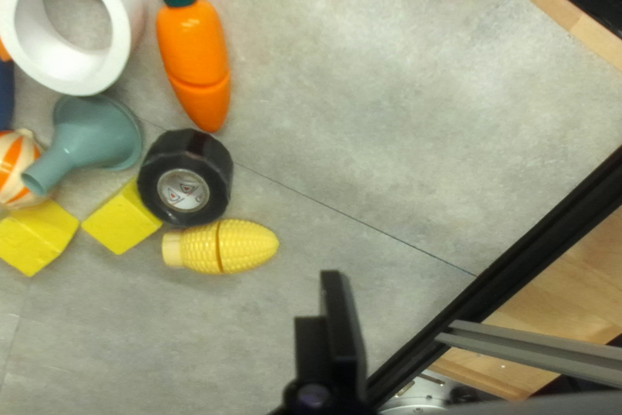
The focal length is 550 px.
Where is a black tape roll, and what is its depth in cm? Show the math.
Pixel: (184, 179)
Edge pixels: (141, 165), (230, 190)
Size in the image = √((230 − 141)² + (190 − 165)²) = 92 px
Physical size ≈ 5.4 cm
Distance = focal length × physical size / size in the image = 550 × 5.4 / 92 = 32.3 cm
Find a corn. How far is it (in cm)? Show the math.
Pixel: (221, 247)
Edge pixels: (161, 248), (278, 244)
Size in the image = √((278 − 161)² + (248 − 244)²) = 117 px
Physical size ≈ 7.9 cm
Distance = focal length × physical size / size in the image = 550 × 7.9 / 117 = 37.1 cm
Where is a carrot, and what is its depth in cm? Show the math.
Pixel: (197, 67)
Edge pixels: (165, 72), (228, 60)
Size in the image = √((228 − 165)² + (72 − 60)²) = 64 px
Physical size ≈ 3.3 cm
Distance = focal length × physical size / size in the image = 550 × 3.3 / 64 = 28.4 cm
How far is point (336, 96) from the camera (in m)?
0.322
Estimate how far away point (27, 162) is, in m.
0.318
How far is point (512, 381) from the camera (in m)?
0.489
